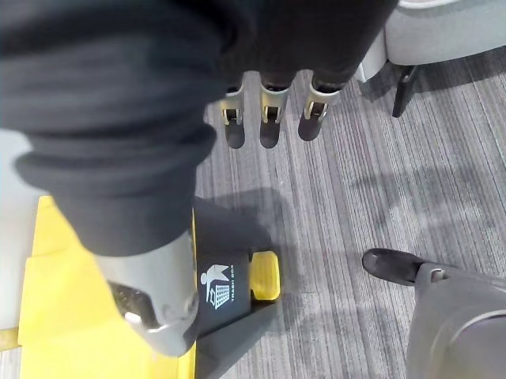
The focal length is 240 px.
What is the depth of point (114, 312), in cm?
29.3
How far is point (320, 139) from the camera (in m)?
0.668
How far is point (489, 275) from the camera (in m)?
0.463
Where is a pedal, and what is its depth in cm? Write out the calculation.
Location: (266, 286)
Edges: (265, 251), (265, 300)
Span in pixels = 300 - 251 = 49 px
Physical span ≈ 12.0 cm
Depth = focal length * physical span / span in pixels = 240 * 12.0 / 49 = 58.8 cm
